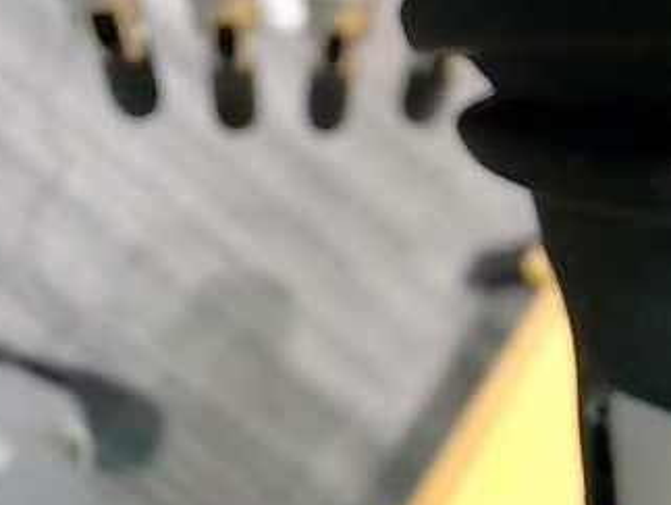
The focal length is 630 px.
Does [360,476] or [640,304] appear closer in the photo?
[640,304]

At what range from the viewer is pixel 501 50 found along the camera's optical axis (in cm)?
7.2

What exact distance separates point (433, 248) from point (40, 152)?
1.397ft

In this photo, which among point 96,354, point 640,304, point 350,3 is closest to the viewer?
point 640,304

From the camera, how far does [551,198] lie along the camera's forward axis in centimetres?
7.9

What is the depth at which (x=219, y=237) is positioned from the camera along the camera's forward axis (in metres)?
0.618

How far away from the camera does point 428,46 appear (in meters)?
0.086

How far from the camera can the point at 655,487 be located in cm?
8.9

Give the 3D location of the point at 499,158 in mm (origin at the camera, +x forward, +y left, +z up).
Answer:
(85, -21, 12)

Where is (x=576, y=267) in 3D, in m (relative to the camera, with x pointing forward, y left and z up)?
(0.084, -0.030, -0.002)

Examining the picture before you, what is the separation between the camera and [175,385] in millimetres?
582

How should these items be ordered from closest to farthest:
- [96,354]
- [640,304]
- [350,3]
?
1. [640,304]
2. [350,3]
3. [96,354]

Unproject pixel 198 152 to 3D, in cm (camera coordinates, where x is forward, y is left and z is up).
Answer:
(62.1, 13.9, 10.1)

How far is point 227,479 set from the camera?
1.941ft

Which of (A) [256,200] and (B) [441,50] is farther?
(A) [256,200]

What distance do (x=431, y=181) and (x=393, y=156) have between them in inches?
2.07

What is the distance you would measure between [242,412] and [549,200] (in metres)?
0.561

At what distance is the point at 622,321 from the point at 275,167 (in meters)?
0.589

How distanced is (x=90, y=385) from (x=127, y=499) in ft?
0.357

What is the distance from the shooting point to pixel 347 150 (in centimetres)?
69.5

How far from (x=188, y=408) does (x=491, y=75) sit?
0.552 metres

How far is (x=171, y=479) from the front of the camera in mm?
570

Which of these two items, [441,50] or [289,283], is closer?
[441,50]
